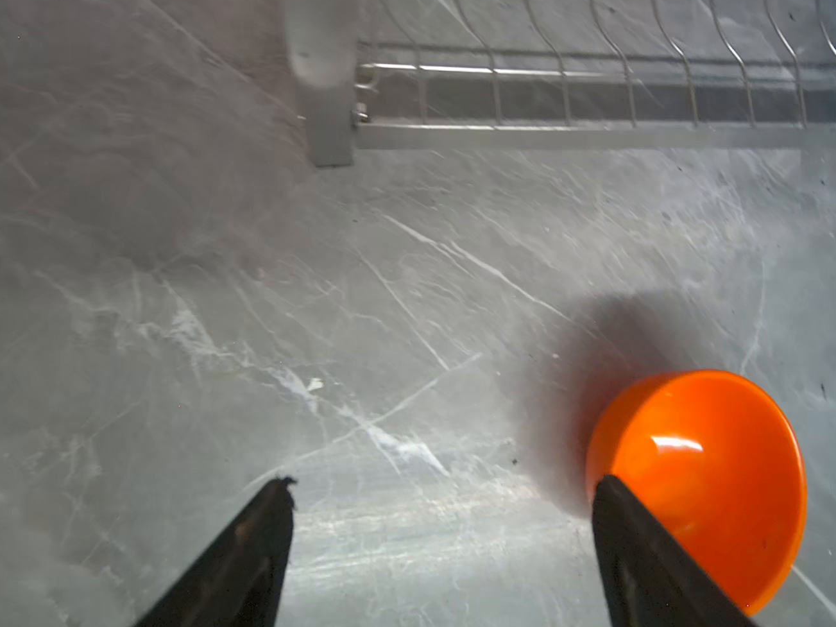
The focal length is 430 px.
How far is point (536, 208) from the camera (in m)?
0.259
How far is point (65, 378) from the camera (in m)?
0.202
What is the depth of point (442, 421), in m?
0.238
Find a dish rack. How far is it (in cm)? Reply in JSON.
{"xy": [525, 13], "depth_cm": 26.7}
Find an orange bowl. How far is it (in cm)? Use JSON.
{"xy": [692, 438], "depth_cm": 25.2}
